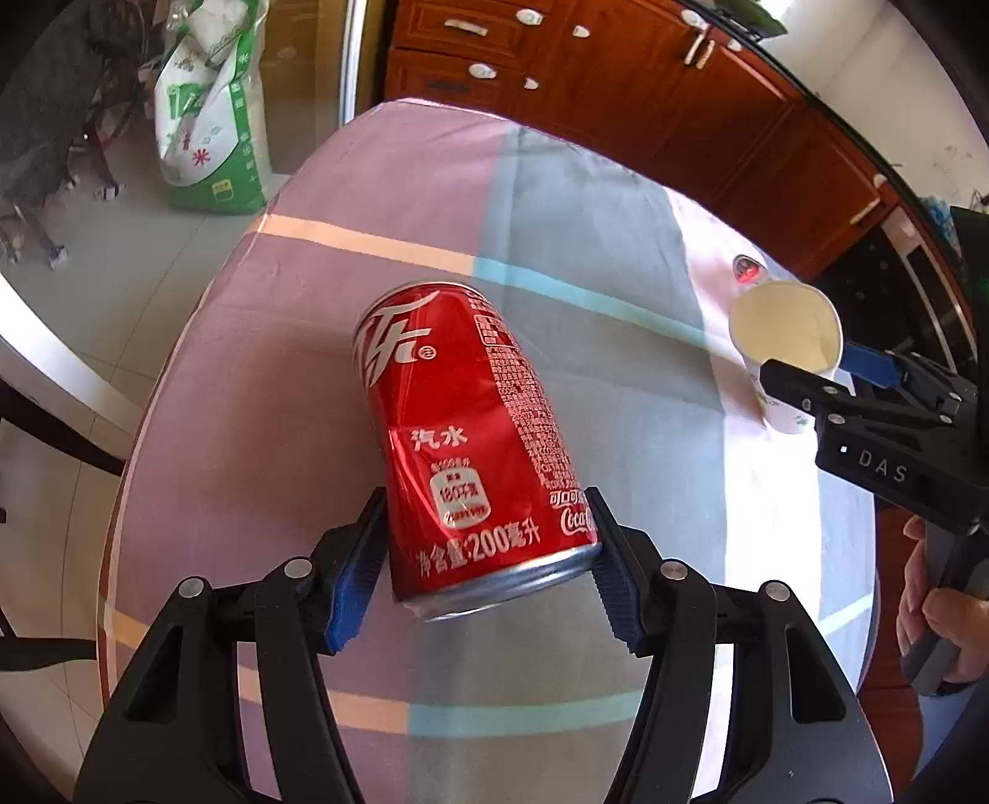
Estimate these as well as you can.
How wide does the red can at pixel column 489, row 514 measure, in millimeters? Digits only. 45
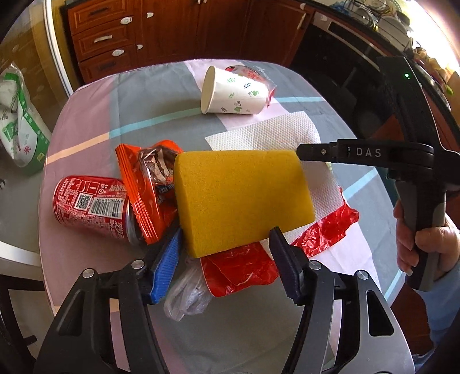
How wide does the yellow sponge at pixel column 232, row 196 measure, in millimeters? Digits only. 63
